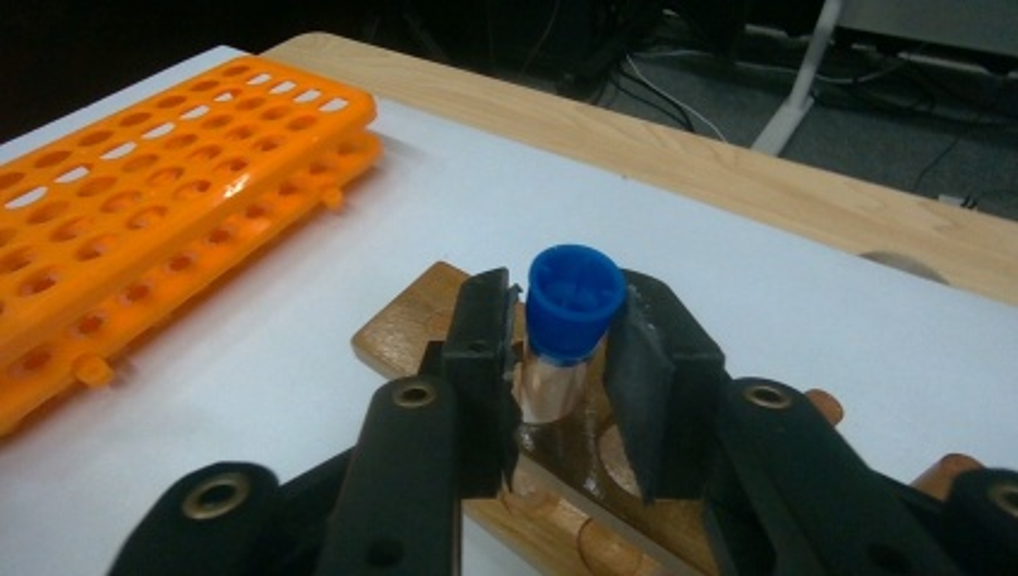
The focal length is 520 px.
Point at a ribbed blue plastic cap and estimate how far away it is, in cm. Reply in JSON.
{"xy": [577, 282], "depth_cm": 7.9}
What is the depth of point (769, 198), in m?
0.320
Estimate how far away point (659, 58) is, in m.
1.774
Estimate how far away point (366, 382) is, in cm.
22.3
